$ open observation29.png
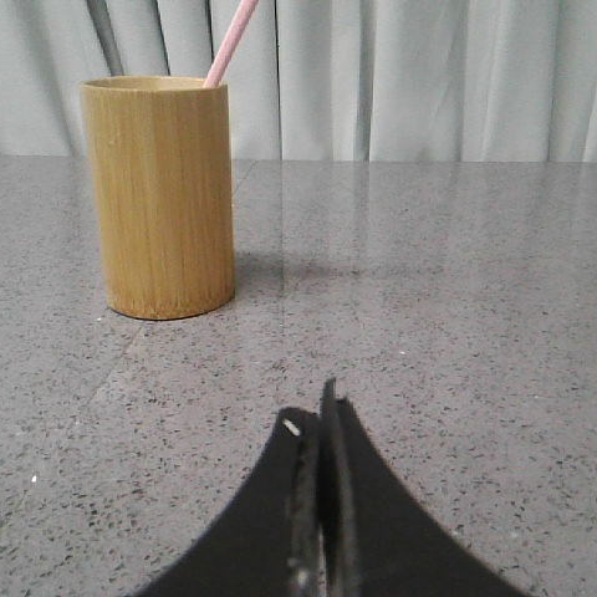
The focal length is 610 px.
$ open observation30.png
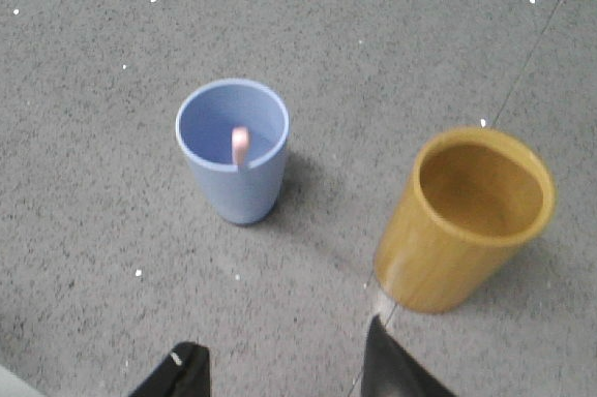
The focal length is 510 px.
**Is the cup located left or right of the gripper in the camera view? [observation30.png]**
Right.

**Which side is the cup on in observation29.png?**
Left.

